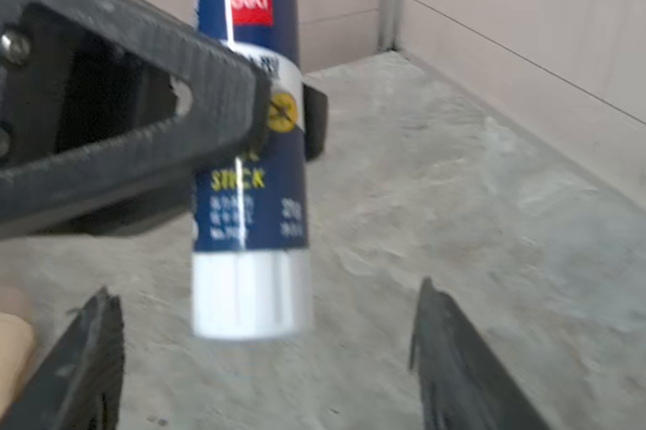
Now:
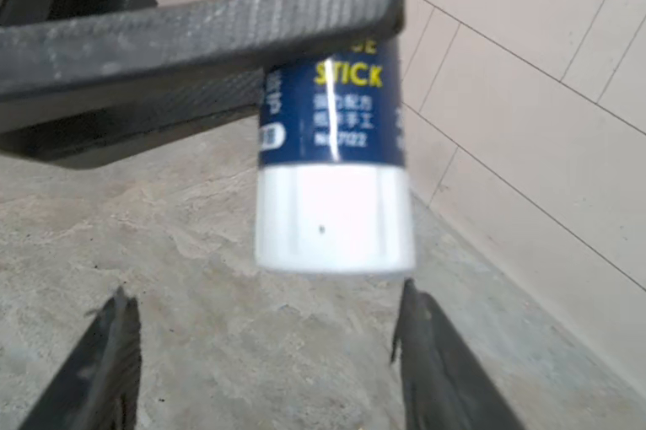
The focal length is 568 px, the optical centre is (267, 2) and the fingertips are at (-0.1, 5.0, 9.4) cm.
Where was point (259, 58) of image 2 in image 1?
[177, 170]
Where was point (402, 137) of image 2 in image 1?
[292, 221]
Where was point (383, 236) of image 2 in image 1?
[278, 307]
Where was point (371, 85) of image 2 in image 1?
[254, 187]
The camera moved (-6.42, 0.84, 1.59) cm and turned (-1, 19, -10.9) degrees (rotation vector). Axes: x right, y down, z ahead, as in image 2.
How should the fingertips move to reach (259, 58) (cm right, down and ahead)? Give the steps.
Same point in image 1: (177, 170)
Lens distortion: small
Corrected for the turn = (177, 170) rotated by (1, -19, 10.9) degrees = (-68, 138)
Shift in x = -68 − 259 = -327 px
Pixels from centre = -68 − 267 = -335 px
Depth = (focal length × move right − pixels from centre × move ahead) / shift = (568 × (-6.42) − (-335) × 1.59) / (-327) = (-3646.56 − (-532.65)) / (-327) = -3113.91 / (-327) = 9.5 cm
Right of the camera = (x − centre x) × depth / focal length = (259 − 267) × 9.5 / 568 = -0.1 cm
Down from the camera = (y − centre y) × depth / focal length = (58 − 2) × 9.5 / 568 = 0.9 cm
Offset = (right, down, depth) − fingertips = (-0.1, 0.9, 9.5) − (-0.1, 5.0, 9.4) = (0.0, -4.1, 0.1) cm
Between the fingers? no
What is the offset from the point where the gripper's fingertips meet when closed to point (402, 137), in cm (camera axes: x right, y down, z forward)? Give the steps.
Same point in image 1: (292, 221)
Lens distortion: small
Corrected for the turn = (292, 221) rotated by (1, -19, 10.9) degrees = (56, 203)
Shift in x = 56 − 402 = -346 px
Pixels from centre = 56 − 267 = -211 px
Depth = (focal length × move right − pixels from centre × move ahead) / shift = (568 × (-6.42) − (-211) × 1.59) / (-346) = (-3646.56 − (-335.49)) / (-346) = -3311.07 / (-346) = 9.6 cm
Right of the camera ≈ 2.3 cm
Down from the camera ≈ 2.1 cm
Offset = (right, down, depth) − fingertips = (2.3, 2.1, 9.6) − (-0.1, 5.0, 9.4) = (2.4, -2.9, 0.2) cm
Between the fingers? no
